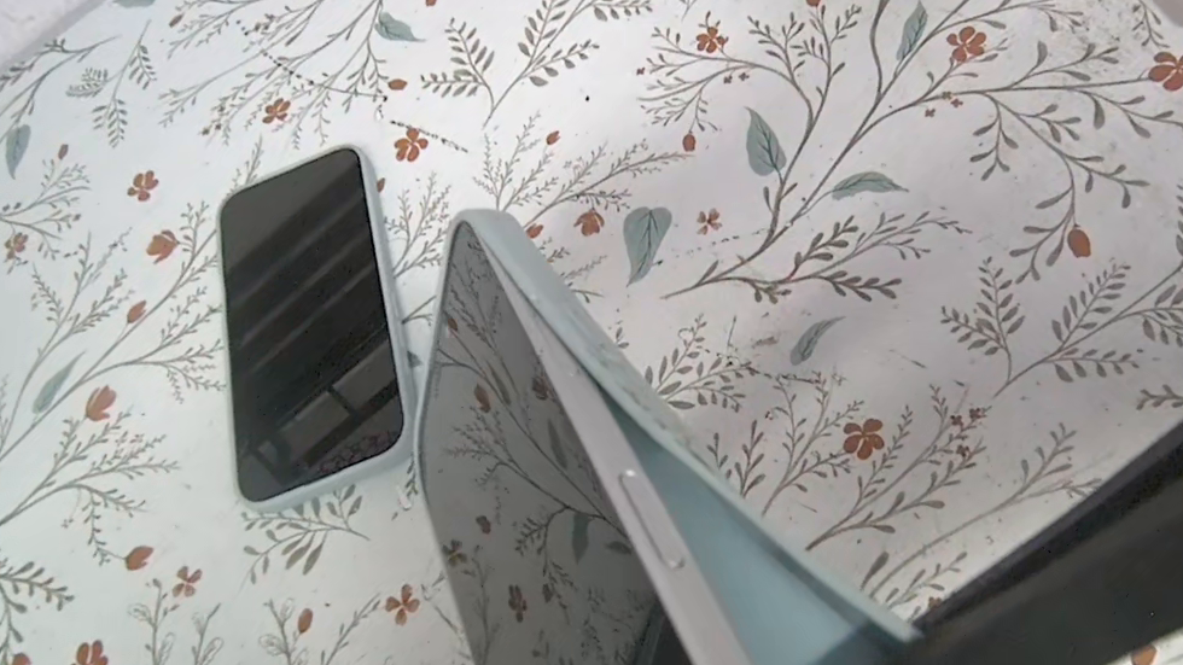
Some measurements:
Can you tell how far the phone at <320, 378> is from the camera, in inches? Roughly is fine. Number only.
12

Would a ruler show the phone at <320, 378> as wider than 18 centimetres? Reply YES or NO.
NO

